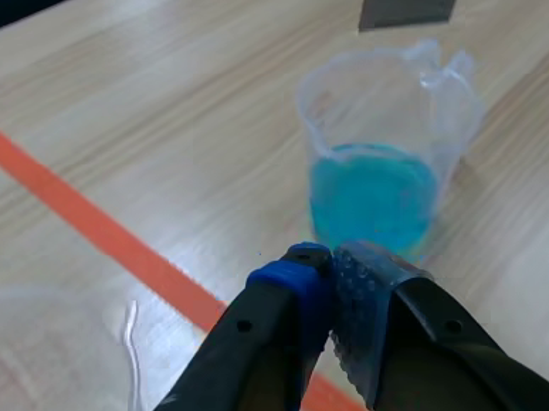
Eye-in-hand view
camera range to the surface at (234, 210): 0.353 meters
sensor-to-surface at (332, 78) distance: 0.318 meters
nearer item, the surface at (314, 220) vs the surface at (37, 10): The surface at (314, 220)
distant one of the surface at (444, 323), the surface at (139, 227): The surface at (139, 227)
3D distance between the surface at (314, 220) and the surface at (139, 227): 0.107 meters
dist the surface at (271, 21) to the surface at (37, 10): 0.237 meters
